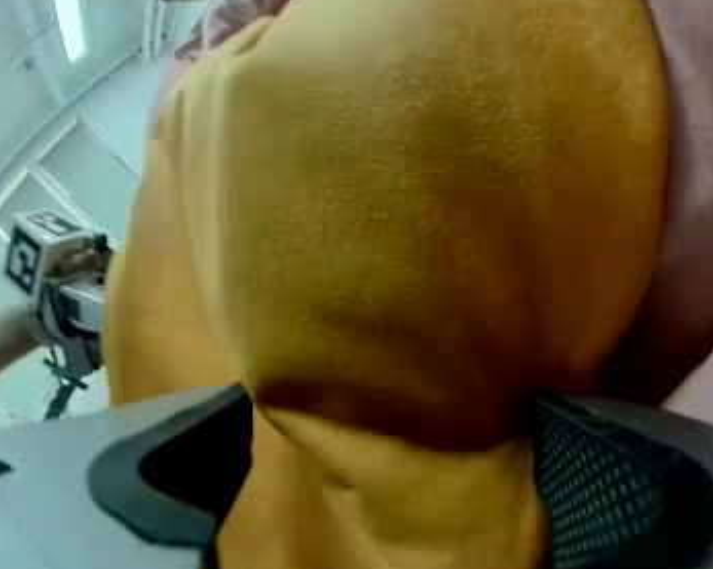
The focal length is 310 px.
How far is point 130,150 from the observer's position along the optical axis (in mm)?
3242

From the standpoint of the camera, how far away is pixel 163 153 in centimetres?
20.1

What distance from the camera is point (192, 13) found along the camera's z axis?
8.074 feet

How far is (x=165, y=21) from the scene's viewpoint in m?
2.61

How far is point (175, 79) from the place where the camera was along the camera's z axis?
357mm
